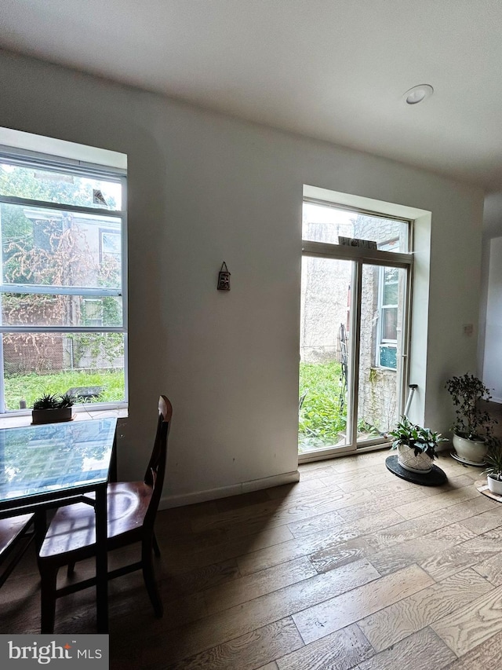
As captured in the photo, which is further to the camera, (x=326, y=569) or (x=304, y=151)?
(x=304, y=151)

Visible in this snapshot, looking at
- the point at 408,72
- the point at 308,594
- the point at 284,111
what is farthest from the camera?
the point at 284,111

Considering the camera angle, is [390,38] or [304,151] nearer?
[390,38]

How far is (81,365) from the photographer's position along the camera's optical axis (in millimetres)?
1913

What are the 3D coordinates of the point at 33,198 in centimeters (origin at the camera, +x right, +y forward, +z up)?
(-145, 177, 91)

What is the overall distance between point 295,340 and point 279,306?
12.3 inches

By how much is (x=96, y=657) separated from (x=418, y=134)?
3.63m

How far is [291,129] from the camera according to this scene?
6.84ft

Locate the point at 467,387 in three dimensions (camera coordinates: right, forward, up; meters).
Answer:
(2.27, 2.78, -0.55)

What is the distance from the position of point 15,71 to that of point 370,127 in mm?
2340

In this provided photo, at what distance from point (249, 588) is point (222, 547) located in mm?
291

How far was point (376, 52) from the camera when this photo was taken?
1.47 meters

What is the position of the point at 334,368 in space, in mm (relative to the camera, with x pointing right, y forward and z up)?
(830, 2639, -335)

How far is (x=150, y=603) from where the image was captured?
1.26m

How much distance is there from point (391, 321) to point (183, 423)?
2.38 metres

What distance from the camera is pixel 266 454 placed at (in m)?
2.16

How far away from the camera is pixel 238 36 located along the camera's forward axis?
139 centimetres

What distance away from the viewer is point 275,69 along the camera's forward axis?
1569mm

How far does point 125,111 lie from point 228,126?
0.69 metres

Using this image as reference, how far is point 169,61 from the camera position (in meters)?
1.54

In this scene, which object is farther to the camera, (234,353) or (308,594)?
(234,353)

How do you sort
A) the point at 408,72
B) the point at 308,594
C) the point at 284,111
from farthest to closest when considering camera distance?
the point at 284,111 > the point at 408,72 > the point at 308,594

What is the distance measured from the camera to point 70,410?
168 cm
